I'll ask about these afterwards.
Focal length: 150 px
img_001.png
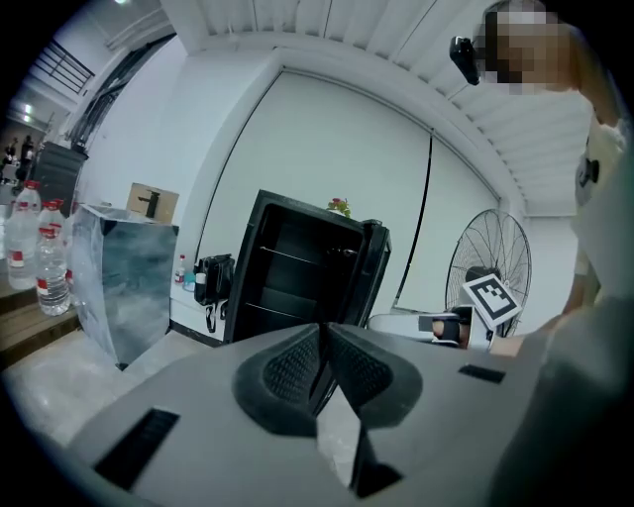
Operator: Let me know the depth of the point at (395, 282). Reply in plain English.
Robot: The range from the camera to the point at (395, 282) is 124.3 cm.
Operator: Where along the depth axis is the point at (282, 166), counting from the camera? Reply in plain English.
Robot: In this image, the depth of the point at (282, 166) is roughly 104.5 cm.
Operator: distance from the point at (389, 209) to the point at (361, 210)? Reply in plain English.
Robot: The segment joining the point at (389, 209) and the point at (361, 210) has a length of 27.0 cm.
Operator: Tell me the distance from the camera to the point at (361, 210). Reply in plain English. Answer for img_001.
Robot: The depth of the point at (361, 210) is 114.4 cm.
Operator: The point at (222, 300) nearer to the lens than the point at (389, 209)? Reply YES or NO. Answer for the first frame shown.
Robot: YES.
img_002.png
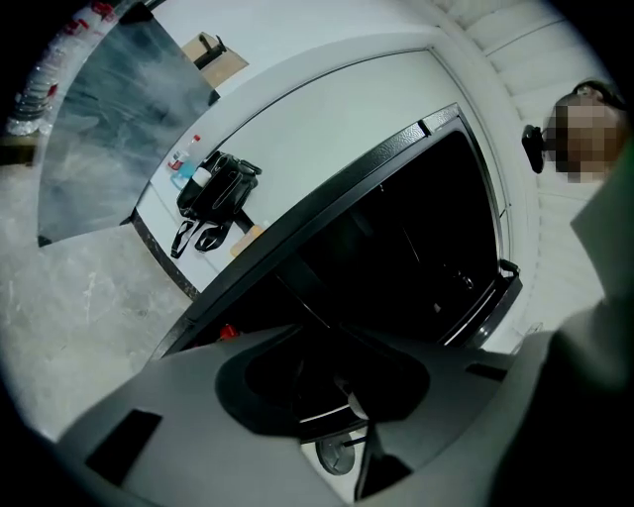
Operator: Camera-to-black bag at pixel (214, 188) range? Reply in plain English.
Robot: By my estimate, the black bag at pixel (214, 188) is 48.7 cm from the camera.
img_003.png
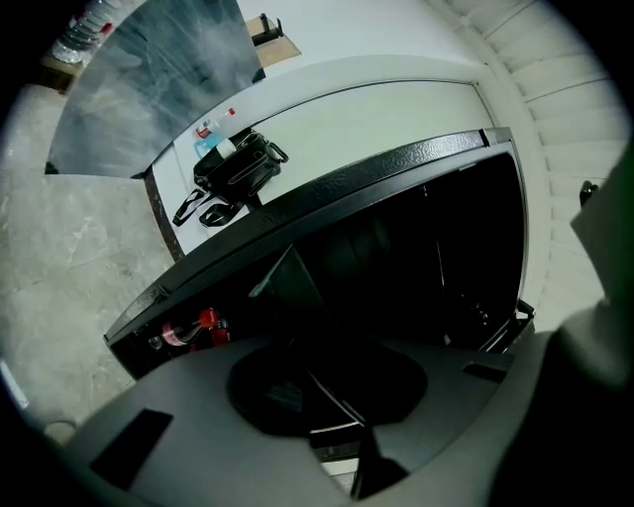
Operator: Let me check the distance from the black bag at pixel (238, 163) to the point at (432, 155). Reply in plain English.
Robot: As the crow flies, the black bag at pixel (238, 163) to the point at (432, 155) is 59.9 cm.
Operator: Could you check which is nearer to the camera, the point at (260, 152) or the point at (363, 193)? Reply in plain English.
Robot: Of the point at (260, 152) and the point at (363, 193), the one in front from the camera's view is the point at (363, 193).
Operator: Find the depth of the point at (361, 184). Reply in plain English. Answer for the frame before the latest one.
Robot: The z-distance from the camera to the point at (361, 184) is 14.1 cm.
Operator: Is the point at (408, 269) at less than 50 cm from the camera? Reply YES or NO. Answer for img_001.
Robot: NO.
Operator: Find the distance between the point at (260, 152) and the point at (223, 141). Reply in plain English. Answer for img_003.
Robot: The point at (260, 152) and the point at (223, 141) sit about 14.8 cm from each other.
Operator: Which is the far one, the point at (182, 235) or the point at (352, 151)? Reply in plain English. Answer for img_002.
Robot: As for the point at (182, 235) and the point at (352, 151), the farther away is the point at (352, 151).
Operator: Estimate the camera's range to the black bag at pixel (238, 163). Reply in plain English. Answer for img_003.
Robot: Seen from the camera, the black bag at pixel (238, 163) lies at a depth of 47.0 cm.
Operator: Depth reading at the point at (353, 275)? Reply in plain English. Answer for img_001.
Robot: Measured from the camera, the point at (353, 275) is 46.4 cm away.
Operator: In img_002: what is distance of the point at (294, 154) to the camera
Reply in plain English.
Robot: The range from the camera to the point at (294, 154) is 70.7 cm.
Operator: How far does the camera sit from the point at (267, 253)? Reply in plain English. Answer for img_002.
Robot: The camera is separated from the point at (267, 253) by 14.8 cm.
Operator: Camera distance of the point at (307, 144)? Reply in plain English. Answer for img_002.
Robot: The range from the camera to the point at (307, 144) is 69.7 cm.
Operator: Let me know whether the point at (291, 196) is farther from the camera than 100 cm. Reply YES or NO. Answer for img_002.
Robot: NO.
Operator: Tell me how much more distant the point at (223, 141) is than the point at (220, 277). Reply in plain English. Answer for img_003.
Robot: Behind the point at (220, 277), at a greater camera distance, sits the point at (223, 141), by 30.8 cm.
